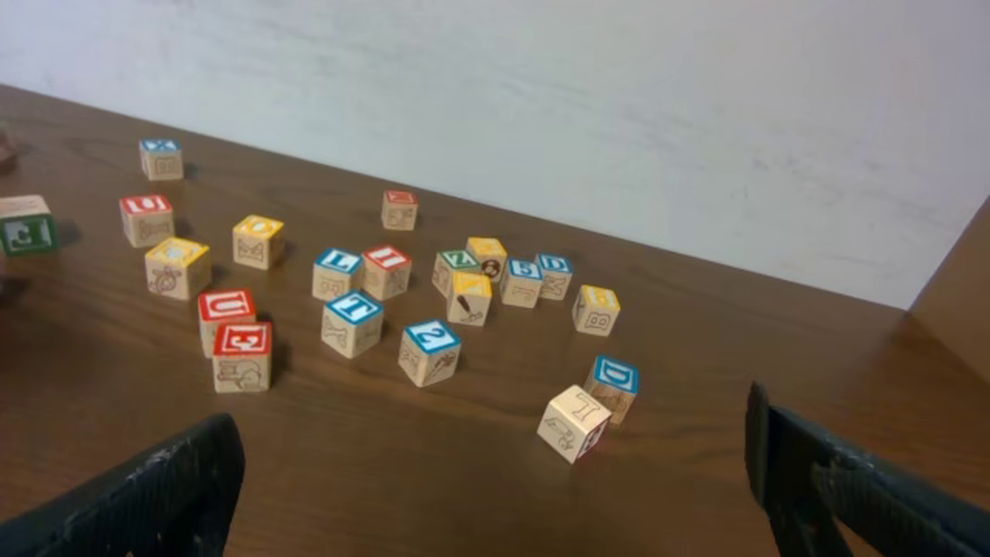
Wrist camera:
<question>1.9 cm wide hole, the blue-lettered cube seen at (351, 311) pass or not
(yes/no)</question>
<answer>No.</answer>
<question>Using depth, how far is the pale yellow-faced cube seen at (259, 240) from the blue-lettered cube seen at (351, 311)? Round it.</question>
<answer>12 cm.</answer>
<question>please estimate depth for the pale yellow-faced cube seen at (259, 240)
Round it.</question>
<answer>39 cm.</answer>
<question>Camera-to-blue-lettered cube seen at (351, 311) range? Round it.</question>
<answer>34 cm.</answer>
